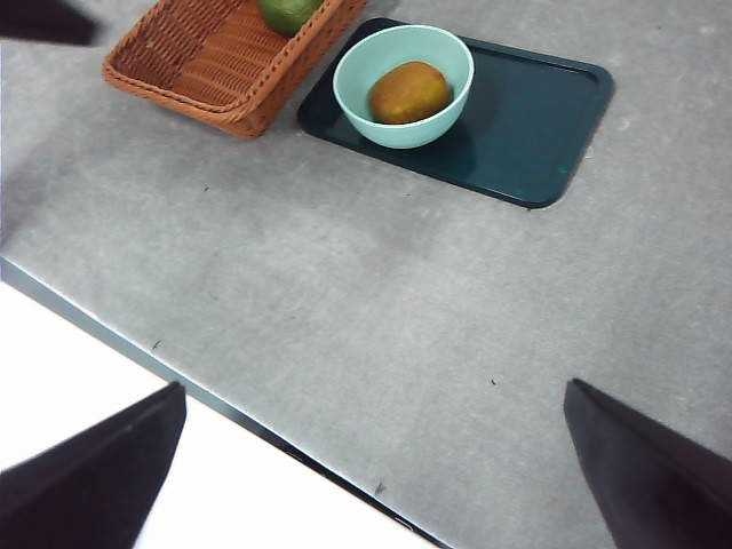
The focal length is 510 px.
Between the orange-brown fruit and the brown wicker basket, the one more in the foreground is the orange-brown fruit.
From the lens, the mint-green bowl is about 482 mm away.
In this image, the depth of the plate is roughly 462 mm.
